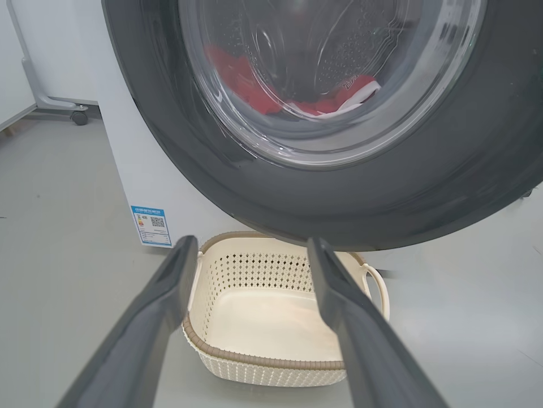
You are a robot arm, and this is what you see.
I need the actual distance from the spot at pixel column 30, row 163 to the spot at pixel column 443, row 287, not the on-screen one. (in m)
Roughly 1.22 m

What's the depth to the spot at pixel column 538, row 320 in m?
Roughly 0.57 m

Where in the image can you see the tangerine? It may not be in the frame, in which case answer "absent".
absent

distance from camera to the washing machine seen at column 121, row 170 in m? It may not be in the frame, in which case answer "absent".
Roughly 0.47 m

